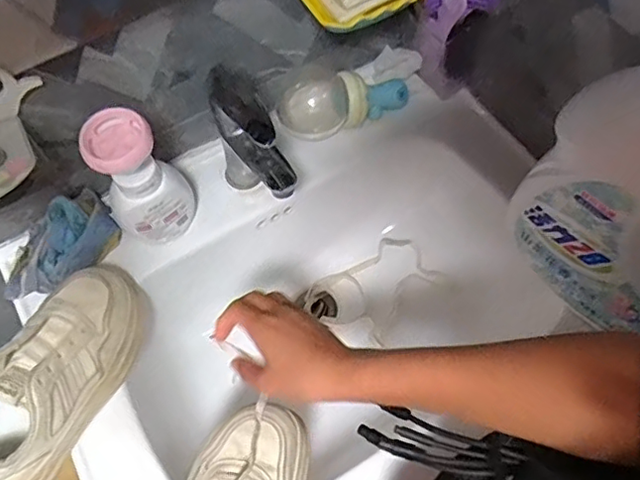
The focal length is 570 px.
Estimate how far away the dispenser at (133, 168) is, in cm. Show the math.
Endpoints: (92, 115), (178, 237)
Real size ≈ 15.5 cm
Apparent size = sqrt((178 - 92)^2 + (237 - 115)^2) = 149 px
Distance from the camera = focal length * real size / apparent size = 570 * 15.5 / 149 = 59.3 cm
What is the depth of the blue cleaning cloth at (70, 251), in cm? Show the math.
Endpoints: (5, 294), (117, 224)
Real size ≈ 14.3 cm
Apparent size = sqrt((117 - 5)^2 + (294 - 224)^2) = 132 px
Distance from the camera = focal length * real size / apparent size = 570 * 14.3 / 132 = 61.8 cm
